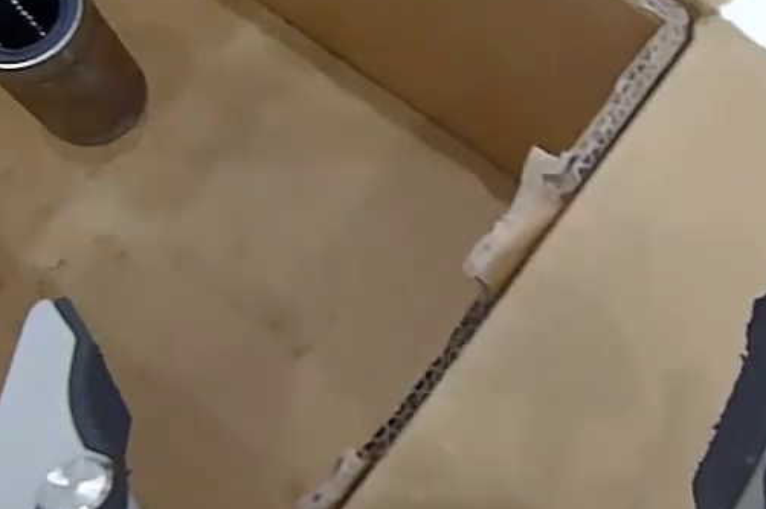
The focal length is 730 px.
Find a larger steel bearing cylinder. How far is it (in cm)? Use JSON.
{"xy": [29, 25], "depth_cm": 30.2}
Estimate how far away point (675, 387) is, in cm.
16.3
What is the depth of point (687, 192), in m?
0.174
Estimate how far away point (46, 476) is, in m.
0.086
